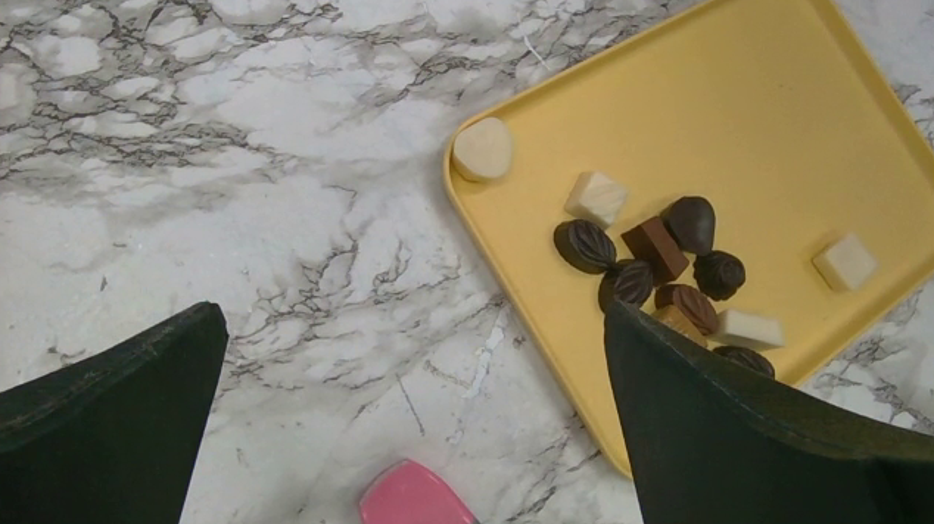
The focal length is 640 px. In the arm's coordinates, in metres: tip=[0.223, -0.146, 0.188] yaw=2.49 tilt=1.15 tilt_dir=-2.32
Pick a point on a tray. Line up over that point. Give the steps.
Tray: pixel (738, 111)
Spot straight below the gripper: (347, 365)
Offset right in the image ≈ 0.238 m
Offset up in the image ≈ 0.160 m
Image right, in the arm's axes = (cos(yaw), sin(yaw)) = (cos(2.49), sin(2.49)) = (-0.795, 0.606)
Image up, in the arm's axes = (-sin(yaw), cos(yaw)) = (-0.606, -0.795)
Move = offset right * image right + offset up * image up = 0.238 * (-0.795, 0.606) + 0.160 * (-0.606, -0.795) = (-0.286, 0.017) m
Goal = tip + move = (0.223, -0.146) + (-0.286, 0.017) = (-0.063, -0.129) m
Distance to move = sqrt((-0.286)^2 + 0.017^2) = 0.287 m
Lined up before moving (within 0.02 m)? 0.287 >= 0.02, so no
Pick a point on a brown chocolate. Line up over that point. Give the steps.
Brown chocolate: pixel (647, 239)
Spot straight below the gripper: (347, 365)
Offset right in the image ≈ 0.156 m
Offset up in the image ≈ 0.067 m
Image right, in the arm's axes = (cos(yaw), sin(yaw)) = (cos(2.49), sin(2.49)) = (-0.795, 0.606)
Image up, in the arm's axes = (-sin(yaw), cos(yaw)) = (-0.606, -0.795)
Move = offset right * image right + offset up * image up = 0.156 * (-0.795, 0.606) + 0.067 * (-0.606, -0.795) = (-0.165, 0.041) m
Goal = tip + move = (0.223, -0.146) + (-0.165, 0.041) = (0.058, -0.105) m
Distance to move = sqrt((-0.165)^2 + 0.041^2) = 0.170 m
Lined up before moving (within 0.02 m)? 0.170 >= 0.02, so no
